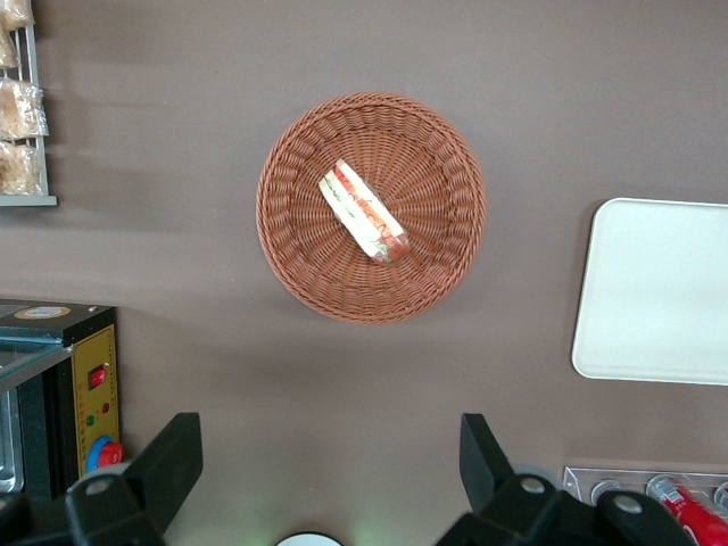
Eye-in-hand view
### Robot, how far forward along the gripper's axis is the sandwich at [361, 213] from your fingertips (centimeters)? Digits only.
37.5

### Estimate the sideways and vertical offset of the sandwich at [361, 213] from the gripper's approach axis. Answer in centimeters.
right: 0.7, up: 6.9

